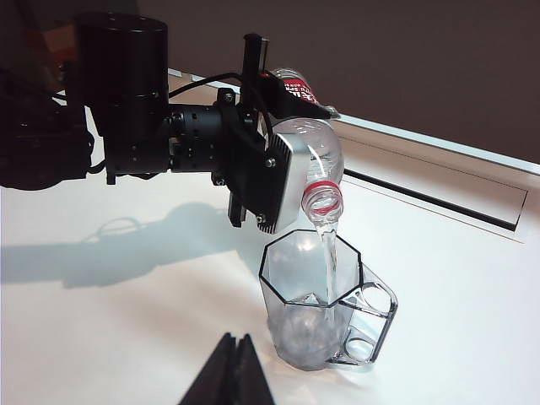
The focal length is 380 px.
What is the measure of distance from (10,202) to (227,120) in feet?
1.345

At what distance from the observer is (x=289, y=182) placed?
26.7cm

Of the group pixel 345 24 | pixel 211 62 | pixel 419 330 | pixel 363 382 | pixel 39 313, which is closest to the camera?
pixel 363 382

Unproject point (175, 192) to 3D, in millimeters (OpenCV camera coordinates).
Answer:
(-140, -12, 545)

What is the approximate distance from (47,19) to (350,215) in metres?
2.631

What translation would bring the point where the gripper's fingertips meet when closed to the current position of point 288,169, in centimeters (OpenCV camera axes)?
(1.8, -5.9, 16.5)

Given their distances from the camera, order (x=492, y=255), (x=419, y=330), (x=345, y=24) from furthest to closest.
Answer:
1. (x=345, y=24)
2. (x=492, y=255)
3. (x=419, y=330)

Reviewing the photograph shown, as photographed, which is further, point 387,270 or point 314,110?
point 387,270

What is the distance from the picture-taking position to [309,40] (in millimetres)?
620

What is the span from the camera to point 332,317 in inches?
11.05

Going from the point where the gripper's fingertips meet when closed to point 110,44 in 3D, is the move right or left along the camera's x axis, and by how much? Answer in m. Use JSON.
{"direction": "left", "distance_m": 0.098}

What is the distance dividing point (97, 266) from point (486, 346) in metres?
0.410

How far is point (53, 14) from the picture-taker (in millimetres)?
2355

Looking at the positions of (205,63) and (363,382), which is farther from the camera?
(205,63)

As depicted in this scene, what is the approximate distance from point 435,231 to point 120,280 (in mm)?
372

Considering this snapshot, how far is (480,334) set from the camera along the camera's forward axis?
0.360 m

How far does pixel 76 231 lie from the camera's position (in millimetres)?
489

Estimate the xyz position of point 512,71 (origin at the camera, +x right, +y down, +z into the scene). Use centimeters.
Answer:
(29.7, -16.3, 48.1)

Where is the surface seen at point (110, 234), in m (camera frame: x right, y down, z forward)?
(-0.206, 0.041, 0.482)

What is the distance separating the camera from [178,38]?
0.798 metres

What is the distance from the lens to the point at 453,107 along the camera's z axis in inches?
21.78

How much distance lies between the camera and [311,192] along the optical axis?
284mm

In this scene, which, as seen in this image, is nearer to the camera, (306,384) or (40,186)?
(40,186)

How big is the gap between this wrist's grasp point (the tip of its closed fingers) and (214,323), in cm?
29.9

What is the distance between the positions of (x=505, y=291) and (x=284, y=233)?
24.4cm

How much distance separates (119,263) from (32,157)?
7.69 inches

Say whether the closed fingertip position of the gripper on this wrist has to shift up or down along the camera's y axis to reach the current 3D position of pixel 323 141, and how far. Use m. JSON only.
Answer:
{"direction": "up", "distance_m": 0.084}
